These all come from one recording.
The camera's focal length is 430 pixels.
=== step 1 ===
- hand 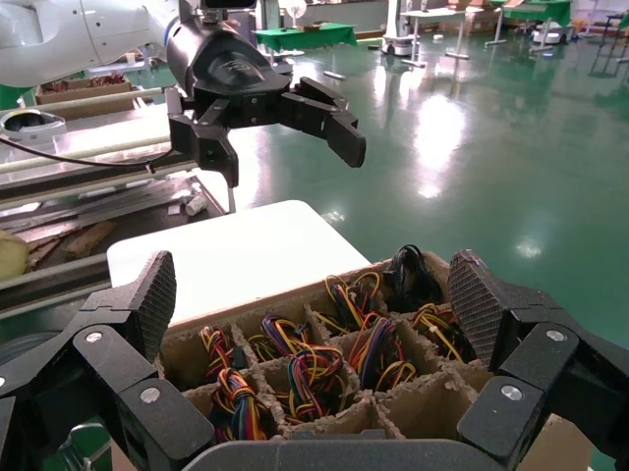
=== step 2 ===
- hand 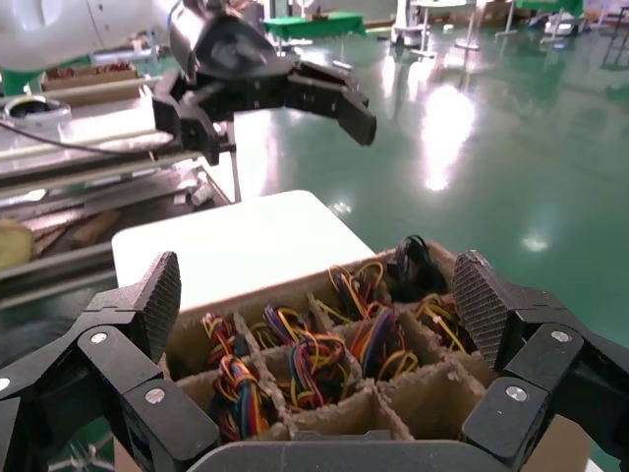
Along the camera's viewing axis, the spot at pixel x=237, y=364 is 0.40 metres out.
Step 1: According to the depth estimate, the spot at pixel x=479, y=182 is 2.83 metres from the camera.
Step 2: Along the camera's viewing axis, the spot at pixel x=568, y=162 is 2.97 metres out.
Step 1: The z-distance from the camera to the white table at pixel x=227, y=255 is 1.03 metres.
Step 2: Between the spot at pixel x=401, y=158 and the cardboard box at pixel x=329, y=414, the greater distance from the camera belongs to the spot at pixel x=401, y=158.
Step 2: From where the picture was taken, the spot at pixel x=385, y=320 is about 0.45 metres away.
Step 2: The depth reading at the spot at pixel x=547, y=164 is 2.93 metres.
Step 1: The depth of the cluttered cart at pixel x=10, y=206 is 1.23 metres.
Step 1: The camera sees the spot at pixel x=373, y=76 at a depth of 5.07 metres.
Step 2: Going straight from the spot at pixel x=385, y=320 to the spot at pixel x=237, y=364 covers 0.16 metres.
